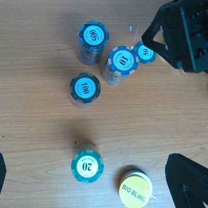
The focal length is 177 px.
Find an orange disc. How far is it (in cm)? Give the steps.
Location: (135, 190)
Edges: (120, 184), (148, 199)
Size in the image = sqrt((148 - 120)^2 + (199 - 184)^2) = 32 px
Actual size ≈ 4.8 cm
Distance = focal length * actual size / size in the image = 177 * 4.8 / 32 = 26.6 cm
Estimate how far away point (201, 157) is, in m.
0.290
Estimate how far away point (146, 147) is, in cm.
28.7
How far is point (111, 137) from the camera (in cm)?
28.6
